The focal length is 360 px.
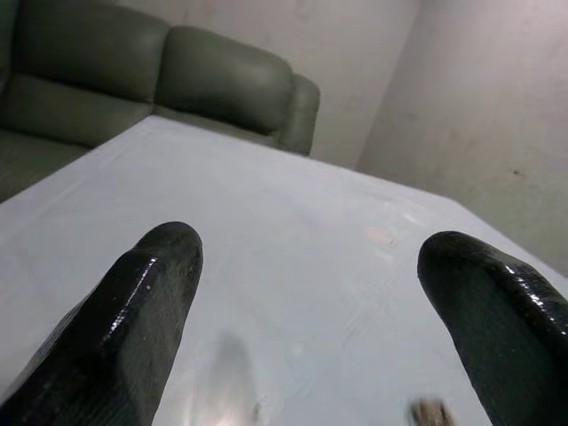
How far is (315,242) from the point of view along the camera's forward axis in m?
0.42

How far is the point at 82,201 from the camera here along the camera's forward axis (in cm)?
34.1

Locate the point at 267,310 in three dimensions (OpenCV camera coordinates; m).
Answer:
(-0.017, 0.075, 0.273)

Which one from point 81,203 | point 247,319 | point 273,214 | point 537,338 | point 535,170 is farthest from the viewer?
point 535,170

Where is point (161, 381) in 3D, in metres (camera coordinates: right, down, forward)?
(-0.027, 0.036, 0.076)

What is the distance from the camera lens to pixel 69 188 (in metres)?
0.35

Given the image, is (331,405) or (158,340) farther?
(331,405)

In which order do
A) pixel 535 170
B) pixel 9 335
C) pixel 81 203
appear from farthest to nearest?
pixel 535 170 > pixel 81 203 > pixel 9 335

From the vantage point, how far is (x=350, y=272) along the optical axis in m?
0.38

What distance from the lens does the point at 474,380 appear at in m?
0.08

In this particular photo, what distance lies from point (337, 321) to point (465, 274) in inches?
8.56

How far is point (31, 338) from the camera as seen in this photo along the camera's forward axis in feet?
0.61

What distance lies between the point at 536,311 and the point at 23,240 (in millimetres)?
305

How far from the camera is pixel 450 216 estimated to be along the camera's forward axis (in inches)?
30.64

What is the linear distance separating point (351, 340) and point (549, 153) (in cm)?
99.3

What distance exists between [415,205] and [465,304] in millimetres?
724

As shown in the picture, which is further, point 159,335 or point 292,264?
point 292,264

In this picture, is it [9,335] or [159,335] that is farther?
[9,335]

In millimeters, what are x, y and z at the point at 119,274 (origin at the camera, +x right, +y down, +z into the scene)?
(-33, 12, 70)

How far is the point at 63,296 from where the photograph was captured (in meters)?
0.22

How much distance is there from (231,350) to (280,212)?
10.73 inches

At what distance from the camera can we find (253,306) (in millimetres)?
272

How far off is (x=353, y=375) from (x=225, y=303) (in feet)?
0.33
